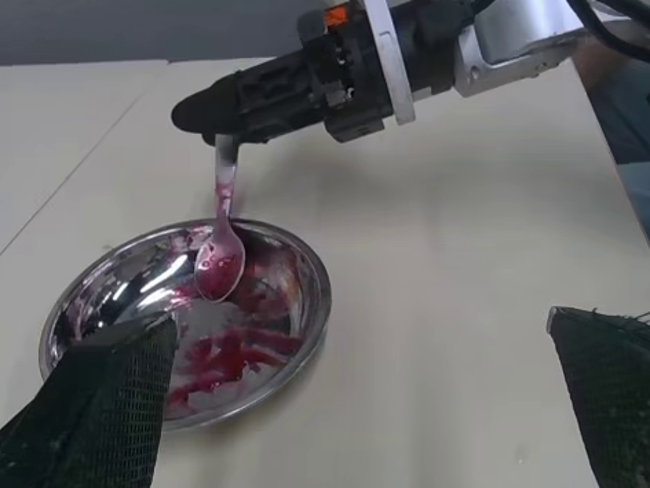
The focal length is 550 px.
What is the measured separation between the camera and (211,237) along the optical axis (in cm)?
30.5

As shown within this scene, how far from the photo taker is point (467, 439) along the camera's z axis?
0.721 ft

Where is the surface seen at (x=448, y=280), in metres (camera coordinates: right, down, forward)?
(0.066, 0.020, 0.293)

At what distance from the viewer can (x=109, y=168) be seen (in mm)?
429

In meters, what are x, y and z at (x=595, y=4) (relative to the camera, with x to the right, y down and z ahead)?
(0.118, -0.104, 0.244)

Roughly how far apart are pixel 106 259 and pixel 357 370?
0.14 metres

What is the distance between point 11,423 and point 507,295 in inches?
10.04

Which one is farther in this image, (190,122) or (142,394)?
(190,122)

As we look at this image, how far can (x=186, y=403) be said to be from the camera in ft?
0.79

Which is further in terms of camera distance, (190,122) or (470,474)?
(190,122)

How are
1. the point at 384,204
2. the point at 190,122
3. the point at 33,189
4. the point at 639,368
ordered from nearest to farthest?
the point at 639,368
the point at 190,122
the point at 384,204
the point at 33,189

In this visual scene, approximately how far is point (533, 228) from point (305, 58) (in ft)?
0.54

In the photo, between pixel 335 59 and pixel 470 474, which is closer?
pixel 470 474

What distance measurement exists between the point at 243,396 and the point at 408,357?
8.1 cm

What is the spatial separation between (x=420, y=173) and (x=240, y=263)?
0.478 feet

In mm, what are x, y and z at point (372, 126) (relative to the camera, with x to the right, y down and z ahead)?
(25, -61, 290)

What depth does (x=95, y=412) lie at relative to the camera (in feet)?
0.21

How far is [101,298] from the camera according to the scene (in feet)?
0.91

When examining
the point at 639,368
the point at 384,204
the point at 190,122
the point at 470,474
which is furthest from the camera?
the point at 384,204

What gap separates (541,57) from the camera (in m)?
0.27

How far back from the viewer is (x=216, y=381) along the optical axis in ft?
0.83

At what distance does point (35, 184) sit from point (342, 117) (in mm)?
274

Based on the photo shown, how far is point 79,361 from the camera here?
7.2 centimetres
